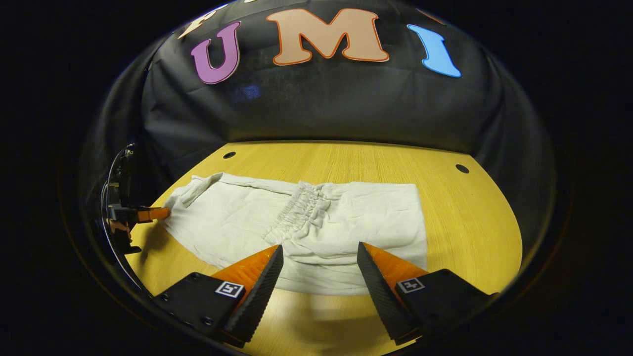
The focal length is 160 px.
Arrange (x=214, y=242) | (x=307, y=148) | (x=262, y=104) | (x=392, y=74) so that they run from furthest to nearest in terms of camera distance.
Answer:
(x=307, y=148) → (x=262, y=104) → (x=392, y=74) → (x=214, y=242)

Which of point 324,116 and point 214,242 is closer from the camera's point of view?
point 214,242

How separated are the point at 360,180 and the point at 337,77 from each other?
340 millimetres

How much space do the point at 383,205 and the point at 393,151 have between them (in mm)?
319

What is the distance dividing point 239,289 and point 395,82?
565mm

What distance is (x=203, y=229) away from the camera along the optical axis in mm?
266

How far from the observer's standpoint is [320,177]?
40.8 centimetres

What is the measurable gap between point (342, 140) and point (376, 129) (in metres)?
0.129

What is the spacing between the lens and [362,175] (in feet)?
1.302

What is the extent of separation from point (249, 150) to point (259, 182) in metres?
0.303

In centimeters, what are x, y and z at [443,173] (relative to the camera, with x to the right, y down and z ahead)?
(37.8, -2.8, 36.3)

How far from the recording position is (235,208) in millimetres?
317

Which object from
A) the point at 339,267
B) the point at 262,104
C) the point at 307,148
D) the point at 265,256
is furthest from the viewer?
the point at 307,148

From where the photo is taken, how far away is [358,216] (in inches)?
10.11

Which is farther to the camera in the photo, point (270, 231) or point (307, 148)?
point (307, 148)

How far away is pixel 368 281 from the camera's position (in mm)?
100

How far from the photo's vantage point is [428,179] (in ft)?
1.151

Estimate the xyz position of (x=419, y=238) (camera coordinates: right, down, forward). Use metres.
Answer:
(0.165, 0.103, 0.202)

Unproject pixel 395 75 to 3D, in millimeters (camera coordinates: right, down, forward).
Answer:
(232, -355, 322)

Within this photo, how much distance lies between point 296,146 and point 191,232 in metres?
0.481

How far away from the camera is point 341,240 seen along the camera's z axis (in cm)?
21.1

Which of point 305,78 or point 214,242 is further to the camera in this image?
point 305,78

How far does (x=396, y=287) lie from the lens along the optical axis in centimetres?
6.6
